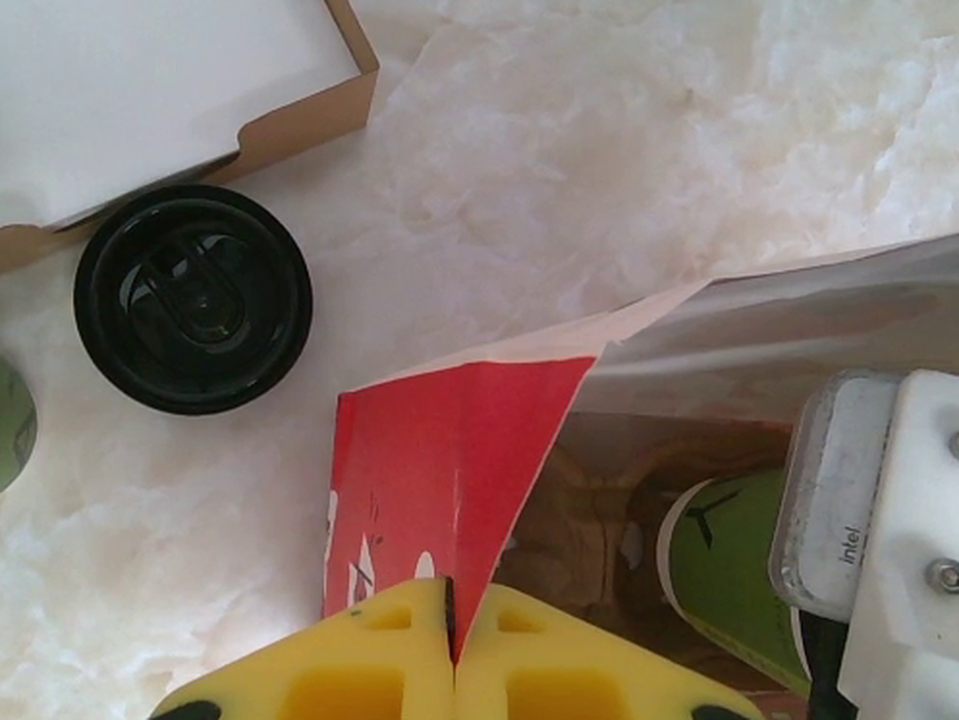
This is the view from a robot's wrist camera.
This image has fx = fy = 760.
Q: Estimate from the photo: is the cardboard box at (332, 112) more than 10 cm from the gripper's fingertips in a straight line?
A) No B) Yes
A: B) Yes
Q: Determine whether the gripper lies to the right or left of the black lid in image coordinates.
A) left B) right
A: B) right
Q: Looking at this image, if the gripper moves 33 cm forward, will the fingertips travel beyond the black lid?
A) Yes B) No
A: A) Yes
